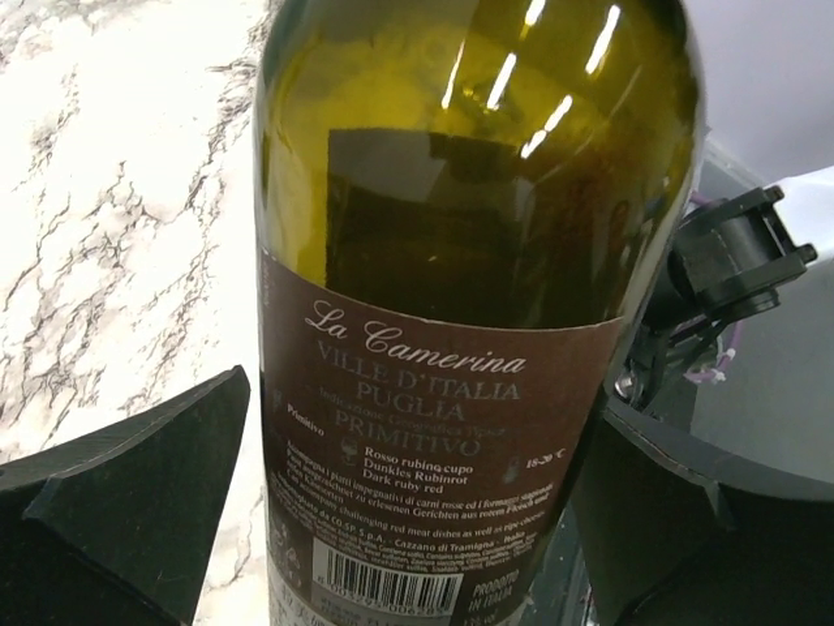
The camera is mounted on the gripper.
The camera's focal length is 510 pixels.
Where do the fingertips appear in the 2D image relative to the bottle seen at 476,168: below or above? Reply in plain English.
The fingertips appear below the bottle seen at 476,168 in the 2D image.
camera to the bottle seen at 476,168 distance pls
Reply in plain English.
About 0.060 m.
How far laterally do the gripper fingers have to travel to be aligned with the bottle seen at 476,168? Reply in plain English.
Approximately 0.013 m to the right.
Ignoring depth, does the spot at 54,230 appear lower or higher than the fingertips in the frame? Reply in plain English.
The spot at 54,230 is higher in the frame.
